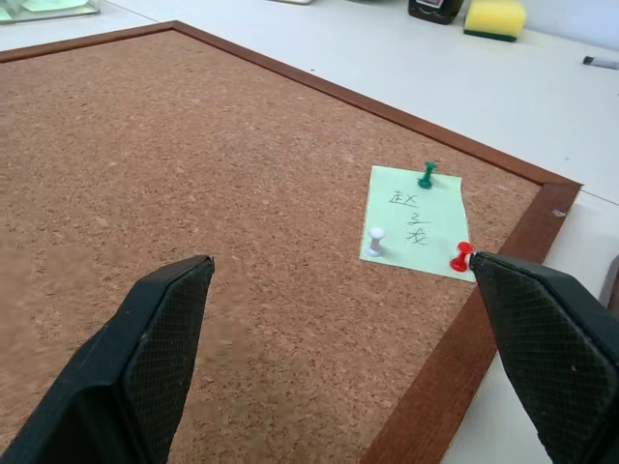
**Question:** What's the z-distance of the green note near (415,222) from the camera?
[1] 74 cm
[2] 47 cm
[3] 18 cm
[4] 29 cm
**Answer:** [3]

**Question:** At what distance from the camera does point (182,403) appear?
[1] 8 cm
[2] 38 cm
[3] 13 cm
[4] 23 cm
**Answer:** [1]

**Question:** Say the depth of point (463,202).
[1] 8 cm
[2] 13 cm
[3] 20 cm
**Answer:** [3]

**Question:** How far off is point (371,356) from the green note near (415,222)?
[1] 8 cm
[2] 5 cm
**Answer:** [1]

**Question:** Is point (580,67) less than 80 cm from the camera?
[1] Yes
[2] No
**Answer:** [1]

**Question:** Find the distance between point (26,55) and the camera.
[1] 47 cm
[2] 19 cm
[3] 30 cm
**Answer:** [3]

